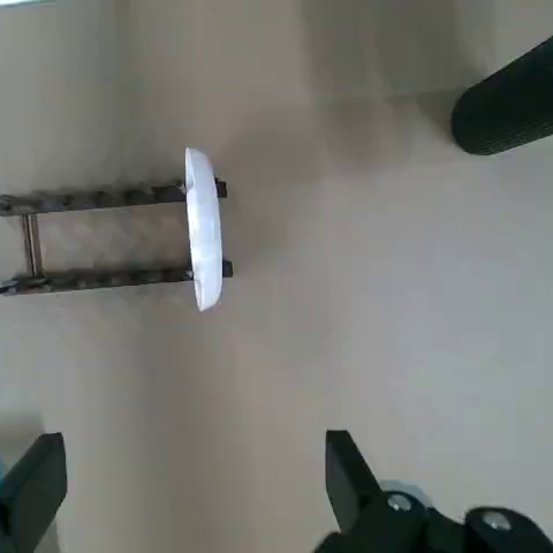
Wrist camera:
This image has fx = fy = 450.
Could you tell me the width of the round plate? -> 29 mm
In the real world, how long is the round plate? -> 165 mm
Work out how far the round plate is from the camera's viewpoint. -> 435 mm
